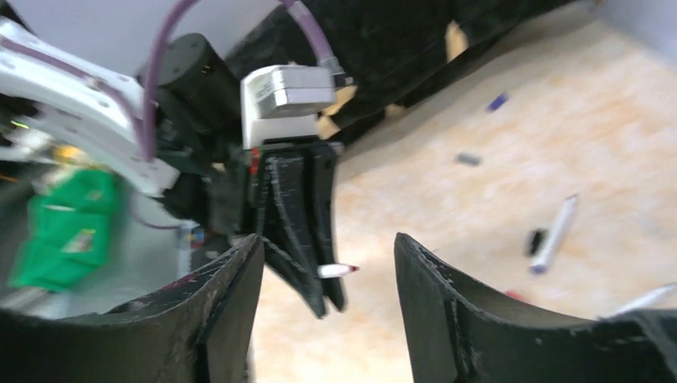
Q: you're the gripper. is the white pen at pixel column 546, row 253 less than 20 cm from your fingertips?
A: nope
